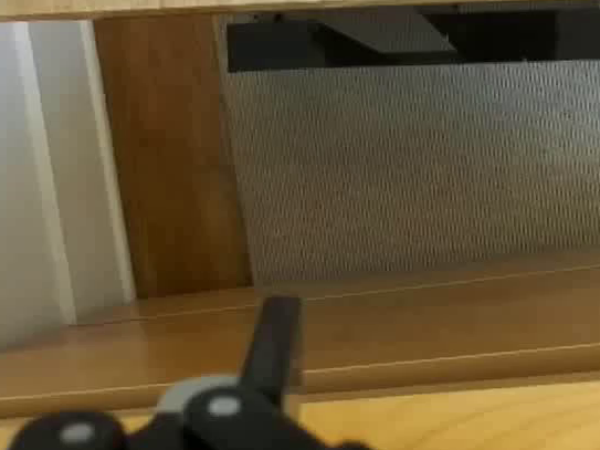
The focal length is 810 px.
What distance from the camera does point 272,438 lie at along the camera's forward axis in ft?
0.352

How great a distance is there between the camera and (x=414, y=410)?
53.9 cm

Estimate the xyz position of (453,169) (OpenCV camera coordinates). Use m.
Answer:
(0.245, -0.088, 1.277)

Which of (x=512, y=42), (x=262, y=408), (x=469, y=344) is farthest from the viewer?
(x=512, y=42)

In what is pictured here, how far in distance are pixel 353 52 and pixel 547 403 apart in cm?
78.9

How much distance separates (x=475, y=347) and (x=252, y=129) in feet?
2.774

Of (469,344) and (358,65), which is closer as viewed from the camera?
(469,344)

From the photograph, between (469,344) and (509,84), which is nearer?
(469,344)

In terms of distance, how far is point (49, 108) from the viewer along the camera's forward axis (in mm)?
1301

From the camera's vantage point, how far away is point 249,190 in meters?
1.384

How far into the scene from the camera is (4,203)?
1.162 m

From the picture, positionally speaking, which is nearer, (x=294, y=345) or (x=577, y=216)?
(x=294, y=345)

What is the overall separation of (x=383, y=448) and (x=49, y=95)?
948 mm

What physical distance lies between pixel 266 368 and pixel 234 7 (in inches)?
19.49

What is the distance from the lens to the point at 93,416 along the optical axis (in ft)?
0.367

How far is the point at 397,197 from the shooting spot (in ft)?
4.293

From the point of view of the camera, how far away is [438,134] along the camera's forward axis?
1.278 meters

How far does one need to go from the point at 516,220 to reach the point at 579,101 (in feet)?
0.674

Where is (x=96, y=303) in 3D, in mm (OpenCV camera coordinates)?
(-328, 128, 1347)

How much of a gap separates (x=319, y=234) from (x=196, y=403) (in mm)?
1240

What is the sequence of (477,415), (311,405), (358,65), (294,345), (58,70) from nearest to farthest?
(294,345)
(477,415)
(311,405)
(358,65)
(58,70)

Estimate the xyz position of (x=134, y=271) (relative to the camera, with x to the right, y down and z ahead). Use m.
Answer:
(-0.292, 0.083, 1.467)

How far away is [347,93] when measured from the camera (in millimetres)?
1315
